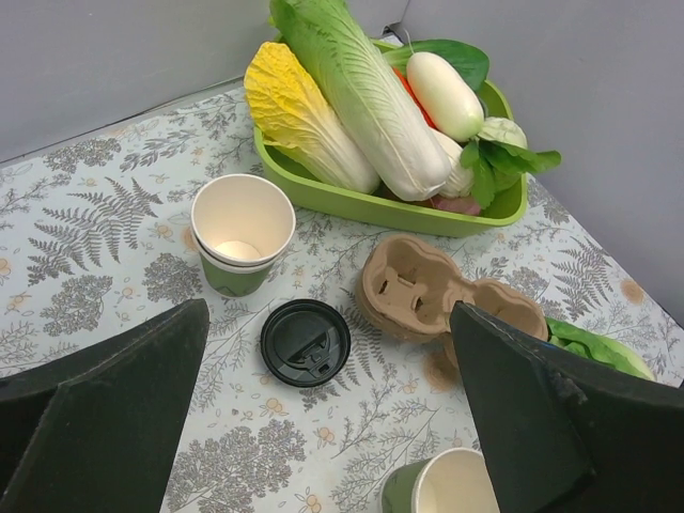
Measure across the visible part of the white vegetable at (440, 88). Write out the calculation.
Physical size ≈ 12.7 cm
Opposite edges: (415, 53), (473, 135)
Size in the image = √((473 − 415)² + (135 − 53)²) = 100 px
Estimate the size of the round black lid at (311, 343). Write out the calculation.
Physical size ≈ 9.2 cm
Opposite edges: (261, 343), (350, 343)
Size in the image = 350 − 261 = 89 px
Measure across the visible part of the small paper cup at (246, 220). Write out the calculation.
Physical size ≈ 8.9 cm
Opposite edges: (191, 220), (295, 220)
Size in the image = 295 − 191 = 104 px
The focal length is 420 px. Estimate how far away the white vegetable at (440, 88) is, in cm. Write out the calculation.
Distance = focal length × physical size / size in the image = 420 × 12.7 / 100 = 53.3 cm
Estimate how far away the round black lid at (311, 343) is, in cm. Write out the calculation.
Distance = focal length × physical size / size in the image = 420 × 9.2 / 89 = 43.4 cm
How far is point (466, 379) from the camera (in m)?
0.135
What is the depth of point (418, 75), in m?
0.518
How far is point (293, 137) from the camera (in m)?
0.481
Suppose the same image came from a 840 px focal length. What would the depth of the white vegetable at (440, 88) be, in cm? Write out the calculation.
Distance = focal length × physical size / size in the image = 840 × 12.7 / 100 = 106.7 cm
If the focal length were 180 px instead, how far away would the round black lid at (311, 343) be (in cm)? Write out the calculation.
Distance = focal length × physical size / size in the image = 180 × 9.2 / 89 = 18.6 cm
